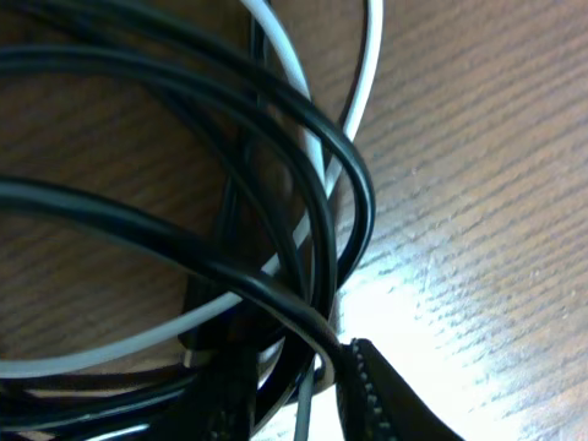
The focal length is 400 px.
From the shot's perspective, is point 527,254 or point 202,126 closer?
point 202,126

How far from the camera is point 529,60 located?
0.301 ft

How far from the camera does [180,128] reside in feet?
0.28

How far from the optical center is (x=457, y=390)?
117 millimetres

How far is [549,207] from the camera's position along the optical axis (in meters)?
0.10

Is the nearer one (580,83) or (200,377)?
(200,377)

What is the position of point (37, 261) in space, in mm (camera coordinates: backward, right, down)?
(-88, -57, 9)

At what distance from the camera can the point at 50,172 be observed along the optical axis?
0.272ft

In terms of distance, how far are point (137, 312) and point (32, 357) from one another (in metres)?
0.03

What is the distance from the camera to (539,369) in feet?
0.39

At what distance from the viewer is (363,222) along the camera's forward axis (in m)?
0.09

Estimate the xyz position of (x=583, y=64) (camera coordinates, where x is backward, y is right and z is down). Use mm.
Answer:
(-94, 70, -38)

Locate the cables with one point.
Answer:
[283, 245]

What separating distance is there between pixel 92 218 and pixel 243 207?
31 millimetres

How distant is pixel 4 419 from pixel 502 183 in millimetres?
135

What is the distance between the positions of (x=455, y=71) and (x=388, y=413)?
73mm

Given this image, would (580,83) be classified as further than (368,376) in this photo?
Yes

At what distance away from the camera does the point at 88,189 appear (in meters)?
0.09
